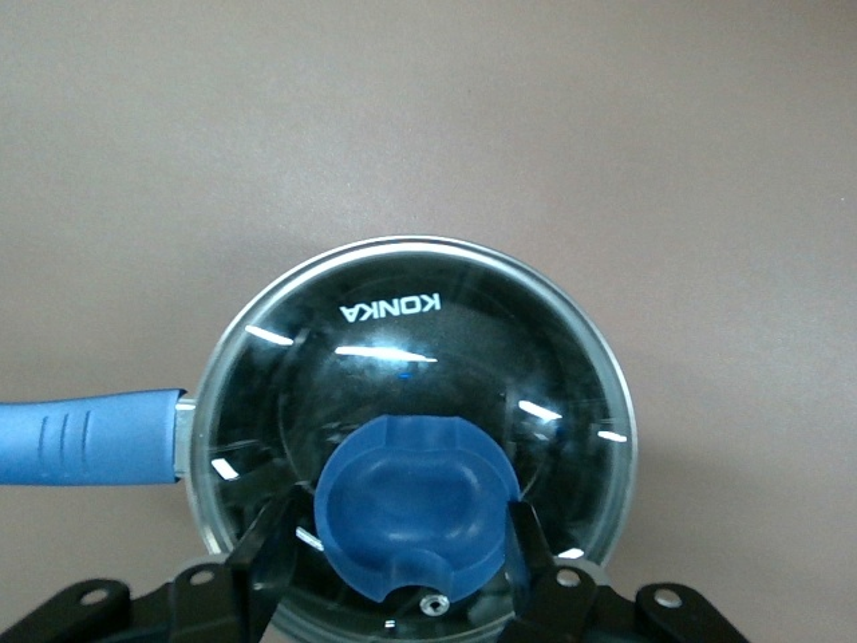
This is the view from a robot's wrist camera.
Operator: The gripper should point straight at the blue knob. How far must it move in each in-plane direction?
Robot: right by 0.6 cm, up by 1.3 cm
